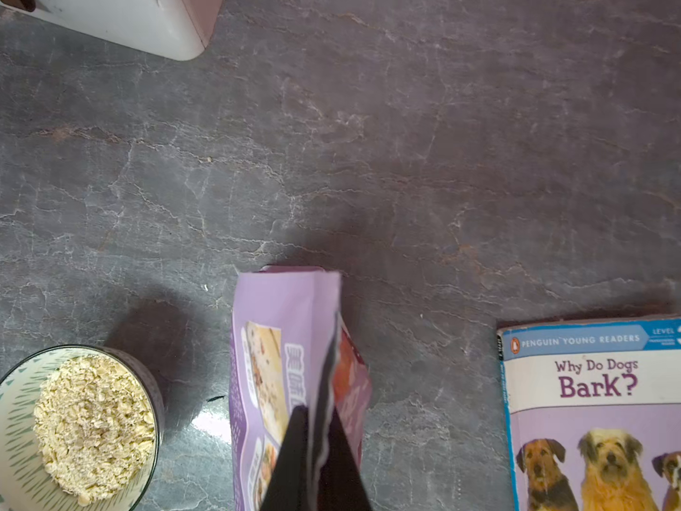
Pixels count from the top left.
Relative to the jaws, the side-to-side position of the bowl @ (3, 435) is 0.208m to the left.
The Euclidean distance from the gripper fingertips to the blue dog book @ (606, 405) is 0.303m.
Projected onto the approach axis, the distance from the fingertips to the bowl @ (3, 435) comes to 0.074m.
